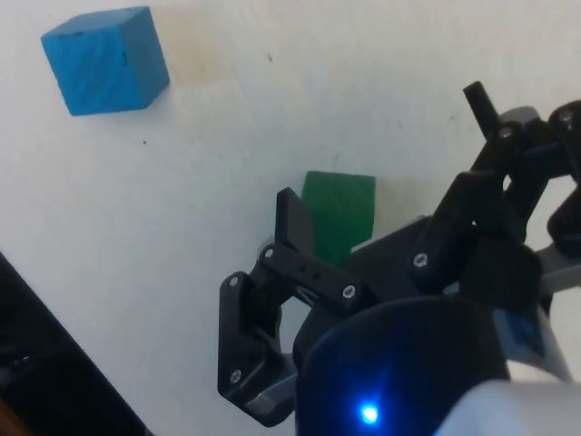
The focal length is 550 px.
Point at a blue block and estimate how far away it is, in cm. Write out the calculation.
Location: (105, 56)
Endpoints: (56, 78), (159, 47)
Span in pixels = sqrt((159 - 56)^2 + (78 - 47)^2) = 108 px
Physical span: about 6.6 cm
Distance = focal length * physical span / span in pixels = 550 * 6.6 / 108 = 33.6 cm
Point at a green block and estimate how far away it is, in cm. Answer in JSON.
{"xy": [339, 200], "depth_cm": 36.1}
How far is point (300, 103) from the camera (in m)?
0.366
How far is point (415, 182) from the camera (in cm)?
38.7
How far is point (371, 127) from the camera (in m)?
0.369
